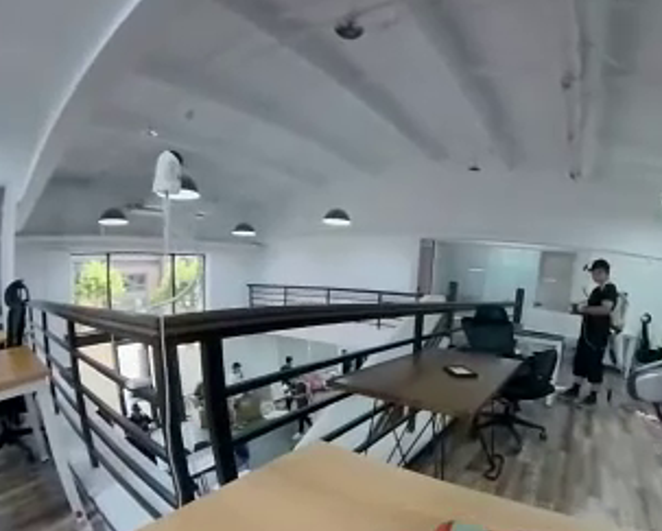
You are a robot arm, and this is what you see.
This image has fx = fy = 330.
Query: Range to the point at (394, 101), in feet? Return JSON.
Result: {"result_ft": 14.9}
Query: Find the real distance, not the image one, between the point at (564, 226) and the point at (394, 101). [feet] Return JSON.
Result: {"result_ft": 10.9}
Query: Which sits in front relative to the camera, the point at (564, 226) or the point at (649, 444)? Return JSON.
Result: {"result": "point at (649, 444)"}
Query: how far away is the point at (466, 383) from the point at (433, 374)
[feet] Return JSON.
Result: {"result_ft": 0.6}
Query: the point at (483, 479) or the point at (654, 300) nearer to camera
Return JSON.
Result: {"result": "point at (483, 479)"}
